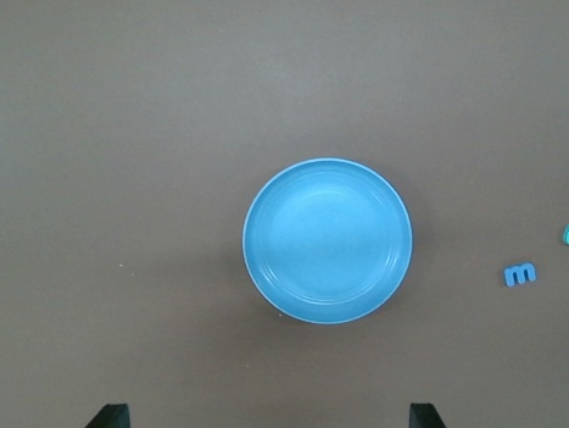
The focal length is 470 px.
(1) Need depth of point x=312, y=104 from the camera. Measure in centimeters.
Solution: 55.3
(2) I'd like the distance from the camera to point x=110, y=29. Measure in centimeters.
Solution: 54.9
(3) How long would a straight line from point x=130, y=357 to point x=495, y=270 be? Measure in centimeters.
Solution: 47.3
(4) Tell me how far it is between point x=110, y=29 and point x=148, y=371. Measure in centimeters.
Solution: 41.5
